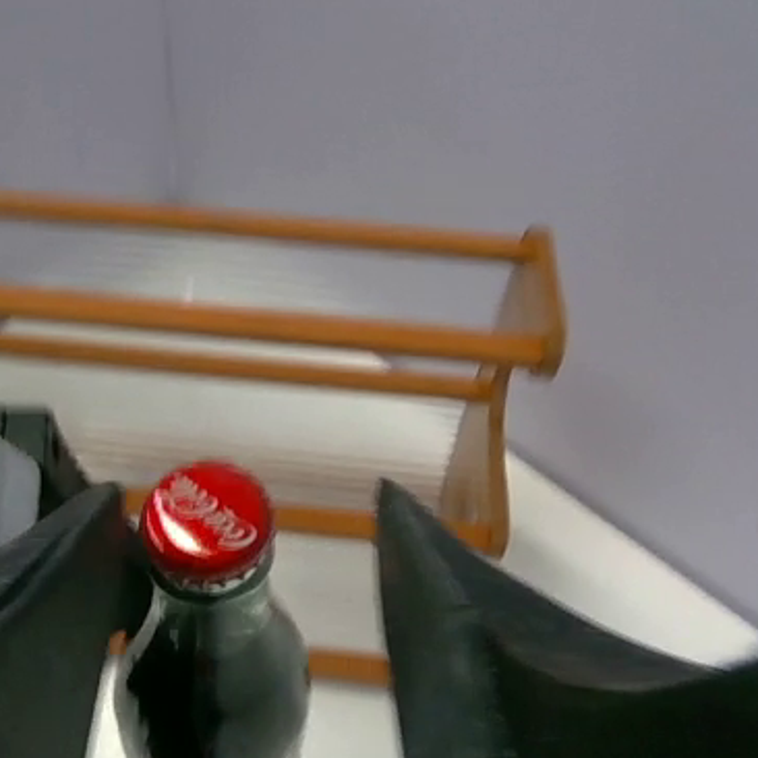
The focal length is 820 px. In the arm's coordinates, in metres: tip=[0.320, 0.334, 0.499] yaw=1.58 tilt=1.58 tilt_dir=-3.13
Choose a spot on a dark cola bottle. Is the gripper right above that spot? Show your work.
Dark cola bottle: pixel (214, 665)
Going straight down, the gripper lands at: (249, 623)
Error right in the image ≈ -0.009 m
Error up in the image ≈ -0.001 m
Image right, in the arm's axes = (cos(yaw), sin(yaw)) = (cos(1.58), sin(1.58)) = (-0.009, 1.000)
Image up, in the arm's axes = (-sin(yaw), cos(yaw)) = (-1.000, -0.009)
Move = error right * image right + error up * image up = -0.009 * (-0.009, 1.000) + (-0.001) * (-1.000, -0.009) = (0.001, -0.009) m
Goal = tip + move = (0.320, 0.334) + (0.001, -0.009) = (0.321, 0.325) m
Length of the move = sqrt(0.001^2 + (-0.009)^2) = 0.009 m
Lined up (within 0.02 m)? 0.009 < 0.02, so yes
